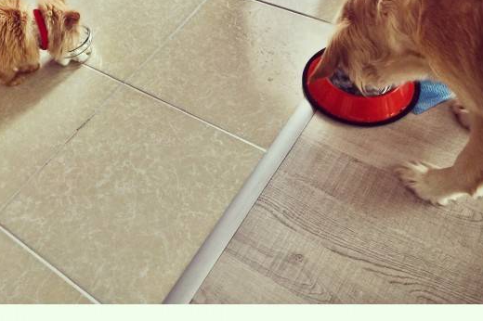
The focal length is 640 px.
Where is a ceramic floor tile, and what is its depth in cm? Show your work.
Pixel: (130, 198)
Opposite edges: (41, 253), (230, 136)
Span in the image = √((230 − 41)² + (253 − 136)²) = 222 px
Physical span ≈ 47.1 cm
Depth = focal length × physical span / span in the image = 640 × 47.1 / 222 = 135.8 cm
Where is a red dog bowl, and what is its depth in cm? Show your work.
Pixel: (358, 103)
Opposite edges: (303, 89), (411, 109)
Span in the image = √((411 − 303)² + (109 − 89)²) = 110 px
Physical span ≈ 23.9 cm
Depth = focal length × physical span / span in the image = 640 × 23.9 / 110 = 139.1 cm
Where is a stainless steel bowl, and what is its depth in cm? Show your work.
Pixel: (83, 44)
Opposite edges: (71, 57), (91, 31)
Span in the image = √((91 − 71)² + (57 − 31)²) = 33 px
Physical span ≈ 8.3 cm
Depth = focal length × physical span / span in the image = 640 × 8.3 / 33 = 161.0 cm
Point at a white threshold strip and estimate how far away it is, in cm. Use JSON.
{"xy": [253, 186], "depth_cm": 133.7}
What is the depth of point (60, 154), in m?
1.436
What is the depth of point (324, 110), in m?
1.426
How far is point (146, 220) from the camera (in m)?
1.323
